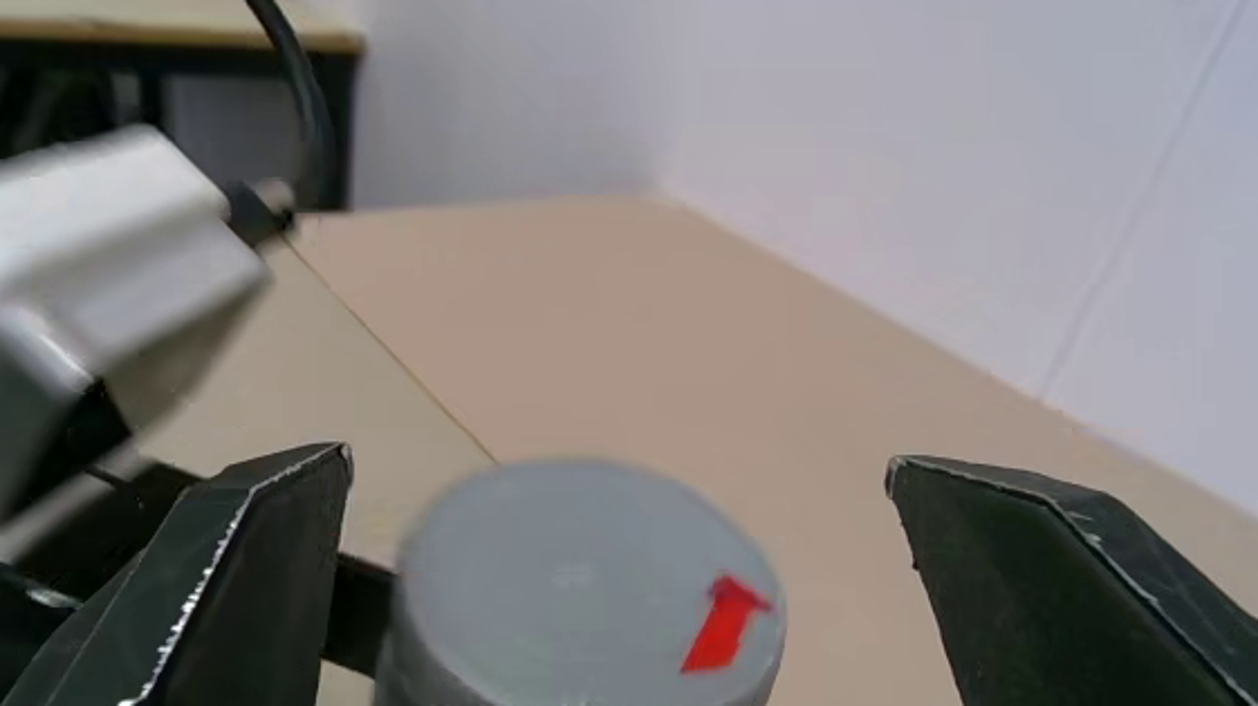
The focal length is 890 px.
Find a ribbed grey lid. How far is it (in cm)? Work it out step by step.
Pixel: (581, 619)
Opposite edges: (399, 592), (781, 650)
Size in pixels = √((781 − 399)² + (650 − 592)²) = 386 px
Real size ≈ 4.7 cm
Distance from the camera = focal length × real size ÷ size in pixels = 890 × 4.7 ÷ 386 = 10.8 cm
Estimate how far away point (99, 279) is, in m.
0.11
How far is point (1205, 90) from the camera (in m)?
0.51
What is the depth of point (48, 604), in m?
0.13
